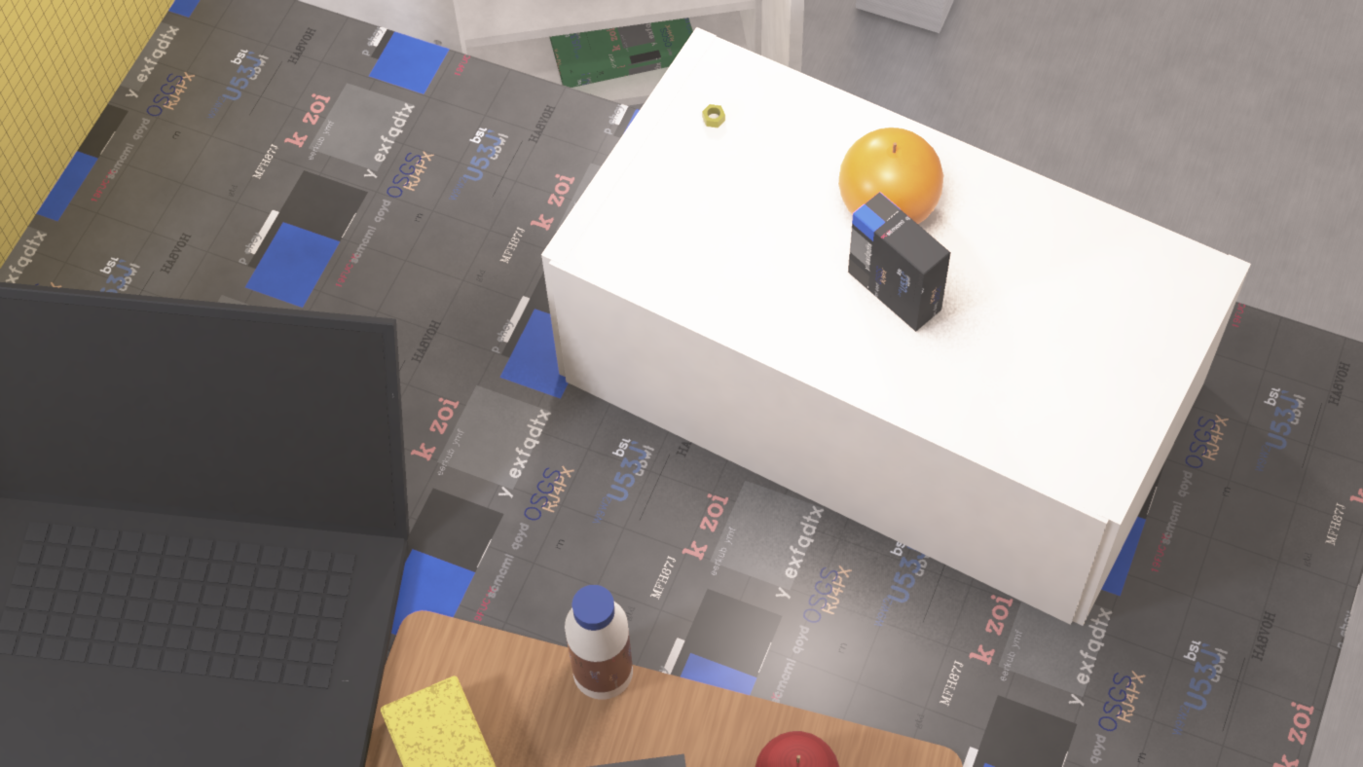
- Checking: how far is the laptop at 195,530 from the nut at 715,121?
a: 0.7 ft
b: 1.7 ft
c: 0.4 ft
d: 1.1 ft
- b
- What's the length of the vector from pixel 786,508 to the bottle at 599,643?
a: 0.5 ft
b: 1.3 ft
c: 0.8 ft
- c
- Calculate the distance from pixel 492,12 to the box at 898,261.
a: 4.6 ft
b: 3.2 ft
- a
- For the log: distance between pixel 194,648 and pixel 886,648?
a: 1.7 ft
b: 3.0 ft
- a
